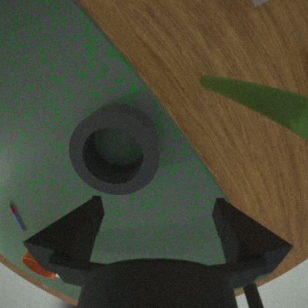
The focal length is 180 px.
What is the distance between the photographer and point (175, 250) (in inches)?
14.66

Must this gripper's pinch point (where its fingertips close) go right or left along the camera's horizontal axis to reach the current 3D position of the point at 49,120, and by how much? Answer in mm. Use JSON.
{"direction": "left", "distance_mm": 161}

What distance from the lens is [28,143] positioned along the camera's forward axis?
254 mm

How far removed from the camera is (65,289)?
55.3 cm

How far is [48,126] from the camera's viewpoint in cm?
24.2

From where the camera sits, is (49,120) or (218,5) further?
(218,5)

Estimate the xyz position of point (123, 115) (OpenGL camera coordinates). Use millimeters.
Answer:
(-33, 41, -187)

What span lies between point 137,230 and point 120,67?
0.29 m

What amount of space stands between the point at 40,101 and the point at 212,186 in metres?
0.31

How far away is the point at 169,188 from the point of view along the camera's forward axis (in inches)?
11.39

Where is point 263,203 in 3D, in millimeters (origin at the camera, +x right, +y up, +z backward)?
(1089, -501, -1513)

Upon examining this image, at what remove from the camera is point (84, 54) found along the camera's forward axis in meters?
0.20

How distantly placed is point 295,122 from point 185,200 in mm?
269

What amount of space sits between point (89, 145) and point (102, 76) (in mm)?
94

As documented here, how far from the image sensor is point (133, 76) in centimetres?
21.2

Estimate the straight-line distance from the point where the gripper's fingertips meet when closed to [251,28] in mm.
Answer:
1301

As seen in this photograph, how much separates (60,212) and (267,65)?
4.517ft

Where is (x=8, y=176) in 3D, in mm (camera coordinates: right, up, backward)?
(-306, -47, -287)

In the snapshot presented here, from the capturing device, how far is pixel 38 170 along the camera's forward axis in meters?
0.28

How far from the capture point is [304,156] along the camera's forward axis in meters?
1.27

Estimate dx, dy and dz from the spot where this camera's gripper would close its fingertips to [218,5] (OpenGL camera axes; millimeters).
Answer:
(384, 972, -683)

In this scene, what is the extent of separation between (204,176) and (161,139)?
95 millimetres
